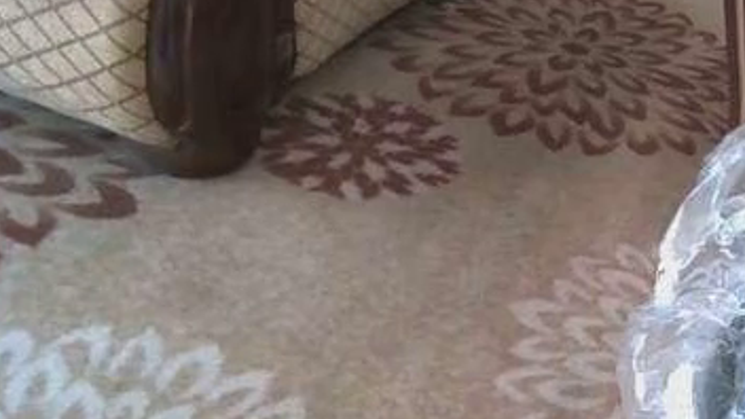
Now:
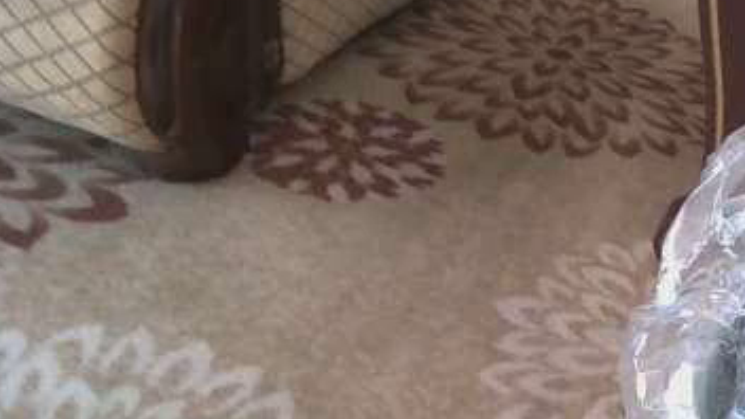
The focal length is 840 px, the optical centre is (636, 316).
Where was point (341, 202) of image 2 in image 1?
[355, 199]
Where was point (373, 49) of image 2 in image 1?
[387, 42]
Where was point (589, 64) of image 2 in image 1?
[605, 59]
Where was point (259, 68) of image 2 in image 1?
[271, 61]
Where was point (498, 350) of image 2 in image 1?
[514, 355]
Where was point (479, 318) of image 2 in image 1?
[494, 322]
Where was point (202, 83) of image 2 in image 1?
[213, 77]
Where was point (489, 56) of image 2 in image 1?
[505, 49]
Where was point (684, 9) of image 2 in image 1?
[702, 3]
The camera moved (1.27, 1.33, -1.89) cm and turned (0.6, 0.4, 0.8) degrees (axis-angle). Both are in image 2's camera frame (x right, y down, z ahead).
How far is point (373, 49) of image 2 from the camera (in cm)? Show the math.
Match in image 1: (387, 42)
Lens distortion: small
With the camera's turn undone = (387, 42) rotated by (-0.6, -0.4, -0.8) degrees = (378, 55)
Shift in y = 55 - 49 = 6 px, too small to triangulate
Depth ≈ 113.4 cm
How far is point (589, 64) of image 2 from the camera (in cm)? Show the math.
Match in image 1: (605, 59)
Lens distortion: small
With the camera's turn undone = (605, 59) rotated by (-0.6, -0.4, -0.8) degrees = (596, 69)
Shift in x = 596 - 589 = 7 px, too small to triangulate
Depth ≈ 125.6 cm
